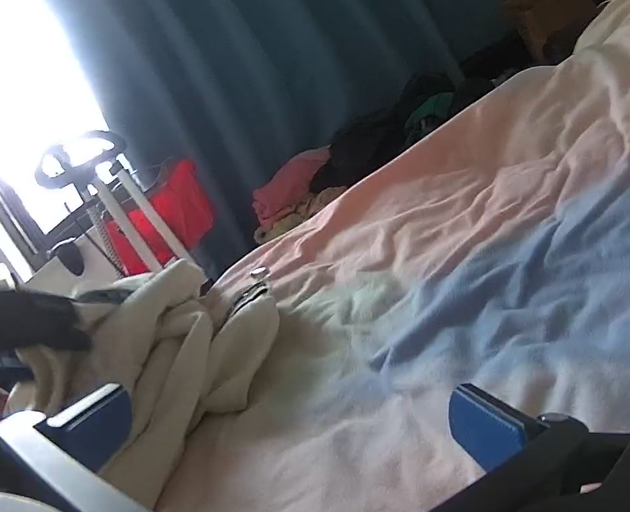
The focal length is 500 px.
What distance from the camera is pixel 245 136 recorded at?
1.603 m

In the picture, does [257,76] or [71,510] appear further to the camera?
[257,76]

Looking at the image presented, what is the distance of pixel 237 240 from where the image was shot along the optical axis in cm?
159.9

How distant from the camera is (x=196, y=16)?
150.0 centimetres

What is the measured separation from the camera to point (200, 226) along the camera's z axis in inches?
51.82

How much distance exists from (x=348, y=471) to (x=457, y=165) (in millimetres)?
382

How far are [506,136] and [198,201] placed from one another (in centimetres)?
93.9

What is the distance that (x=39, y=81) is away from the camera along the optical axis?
63.72 inches

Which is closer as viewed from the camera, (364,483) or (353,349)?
(364,483)

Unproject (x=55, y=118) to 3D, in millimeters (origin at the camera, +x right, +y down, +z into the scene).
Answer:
(-981, -535, 1670)

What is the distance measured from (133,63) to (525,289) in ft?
5.106

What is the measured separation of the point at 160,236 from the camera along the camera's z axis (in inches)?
51.91

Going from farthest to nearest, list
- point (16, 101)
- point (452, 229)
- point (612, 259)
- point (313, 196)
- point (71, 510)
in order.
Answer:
point (16, 101) > point (313, 196) > point (452, 229) > point (612, 259) > point (71, 510)

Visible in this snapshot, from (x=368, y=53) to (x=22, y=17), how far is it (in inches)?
52.49

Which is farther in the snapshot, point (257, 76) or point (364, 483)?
point (257, 76)

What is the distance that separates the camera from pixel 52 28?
1554 mm

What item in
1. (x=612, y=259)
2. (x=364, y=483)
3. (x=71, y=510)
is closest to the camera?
(x=71, y=510)

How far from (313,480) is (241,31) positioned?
5.116 feet

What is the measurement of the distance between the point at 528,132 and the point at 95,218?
1.051m

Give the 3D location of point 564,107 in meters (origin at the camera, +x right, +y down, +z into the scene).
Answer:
(0.284, -0.170, 0.500)

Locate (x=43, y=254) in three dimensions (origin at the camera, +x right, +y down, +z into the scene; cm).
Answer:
(-106.9, -1.2, 176.6)

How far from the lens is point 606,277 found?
0.258 metres

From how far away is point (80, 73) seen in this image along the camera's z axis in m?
1.488
